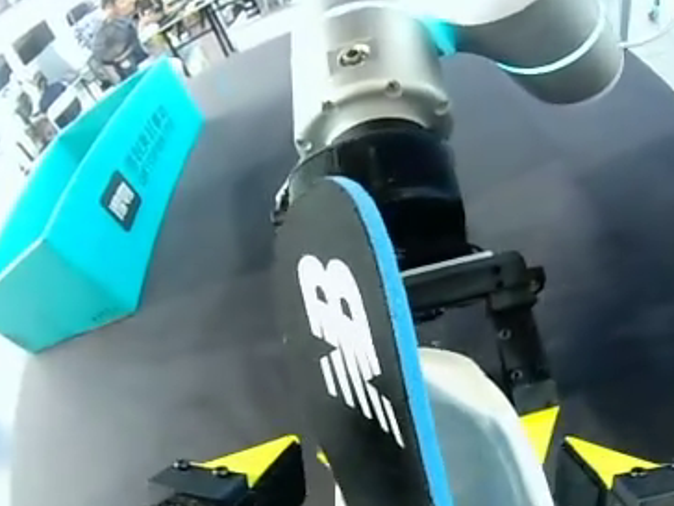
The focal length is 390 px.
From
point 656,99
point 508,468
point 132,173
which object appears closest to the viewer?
point 508,468

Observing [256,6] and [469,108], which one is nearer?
[469,108]

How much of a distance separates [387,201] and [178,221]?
1.291 ft

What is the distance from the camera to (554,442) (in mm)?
178

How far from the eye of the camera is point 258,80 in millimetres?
632

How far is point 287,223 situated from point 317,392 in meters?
0.058

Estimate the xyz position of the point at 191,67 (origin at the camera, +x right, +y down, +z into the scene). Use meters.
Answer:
(-1.225, -1.458, 2.729)

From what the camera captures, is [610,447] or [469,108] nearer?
[610,447]

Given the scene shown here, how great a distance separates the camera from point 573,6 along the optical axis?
0.563 ft

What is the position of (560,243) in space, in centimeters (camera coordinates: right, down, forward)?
(16.0, -1.0, 25.1)

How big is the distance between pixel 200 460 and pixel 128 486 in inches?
3.87

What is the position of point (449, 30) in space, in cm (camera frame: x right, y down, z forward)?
(6.3, -14.7, 22.0)

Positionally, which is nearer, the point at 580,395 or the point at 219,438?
the point at 580,395

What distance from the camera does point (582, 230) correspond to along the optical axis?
0.250m

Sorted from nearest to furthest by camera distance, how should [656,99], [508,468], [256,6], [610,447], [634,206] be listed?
1. [508,468]
2. [610,447]
3. [634,206]
4. [656,99]
5. [256,6]

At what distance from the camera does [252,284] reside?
13.42 inches

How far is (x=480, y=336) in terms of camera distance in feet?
0.772

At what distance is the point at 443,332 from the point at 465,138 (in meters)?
0.203

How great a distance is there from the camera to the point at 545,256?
250 mm

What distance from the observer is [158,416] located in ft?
0.987

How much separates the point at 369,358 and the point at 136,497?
308mm

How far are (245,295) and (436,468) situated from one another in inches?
10.61

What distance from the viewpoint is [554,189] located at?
0.281 m
